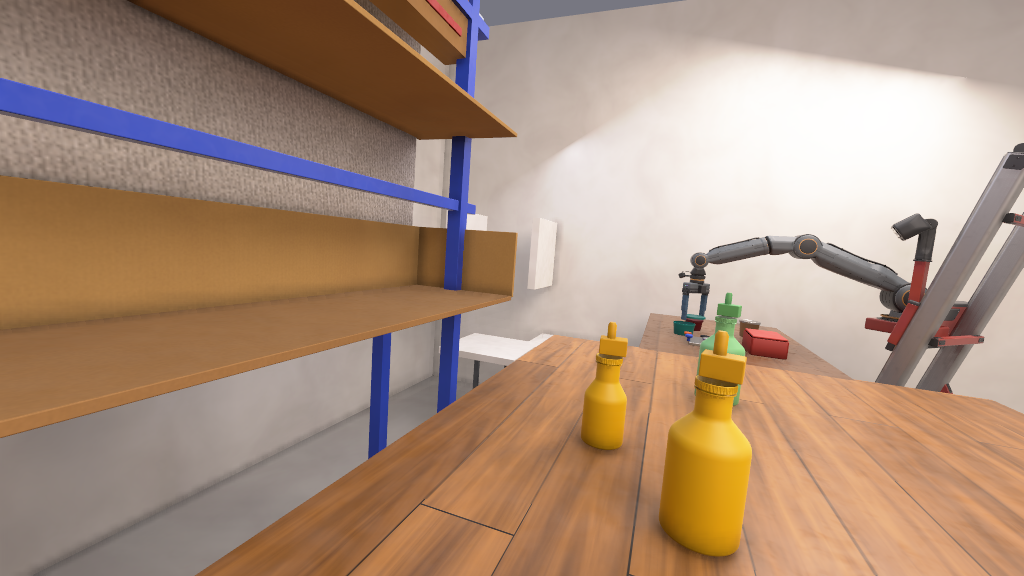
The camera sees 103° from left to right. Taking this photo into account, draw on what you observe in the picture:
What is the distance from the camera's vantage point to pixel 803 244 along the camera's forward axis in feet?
5.730

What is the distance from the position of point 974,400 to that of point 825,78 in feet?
6.212

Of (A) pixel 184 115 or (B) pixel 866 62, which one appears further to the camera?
(B) pixel 866 62

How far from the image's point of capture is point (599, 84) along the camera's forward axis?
274.4 centimetres

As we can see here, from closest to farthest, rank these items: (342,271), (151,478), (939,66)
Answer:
(342,271) → (151,478) → (939,66)

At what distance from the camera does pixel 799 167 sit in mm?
2376

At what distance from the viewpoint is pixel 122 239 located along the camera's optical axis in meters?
0.692

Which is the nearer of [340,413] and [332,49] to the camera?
[332,49]

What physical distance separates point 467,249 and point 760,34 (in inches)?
91.22

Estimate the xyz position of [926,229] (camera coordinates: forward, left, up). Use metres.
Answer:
(1.461, -1.484, 0.209)

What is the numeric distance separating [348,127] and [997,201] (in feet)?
6.702

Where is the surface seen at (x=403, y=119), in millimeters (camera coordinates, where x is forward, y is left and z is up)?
(1235, 328, 510)

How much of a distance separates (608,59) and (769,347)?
6.911 ft

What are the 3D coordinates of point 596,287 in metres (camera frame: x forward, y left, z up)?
(2.846, -0.589, 0.003)

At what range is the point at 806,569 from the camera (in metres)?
0.496

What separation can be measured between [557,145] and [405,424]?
6.909 feet

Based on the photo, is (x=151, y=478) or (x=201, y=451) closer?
(x=151, y=478)

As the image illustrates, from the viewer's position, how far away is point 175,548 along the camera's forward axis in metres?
1.401

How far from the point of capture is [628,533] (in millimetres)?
537

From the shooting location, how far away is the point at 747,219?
2488 mm

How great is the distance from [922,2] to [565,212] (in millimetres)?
2148

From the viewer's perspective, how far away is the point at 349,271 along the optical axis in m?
1.194

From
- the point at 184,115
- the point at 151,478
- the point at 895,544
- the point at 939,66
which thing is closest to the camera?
the point at 895,544
